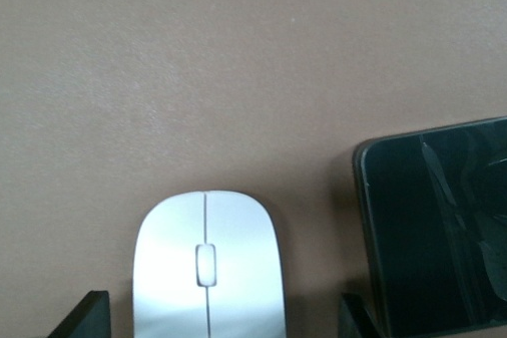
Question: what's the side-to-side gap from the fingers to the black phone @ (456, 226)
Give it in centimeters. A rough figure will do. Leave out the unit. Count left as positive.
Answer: -9

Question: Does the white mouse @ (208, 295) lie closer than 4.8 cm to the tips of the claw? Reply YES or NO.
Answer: YES.

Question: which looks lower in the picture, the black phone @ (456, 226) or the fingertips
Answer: The fingertips.

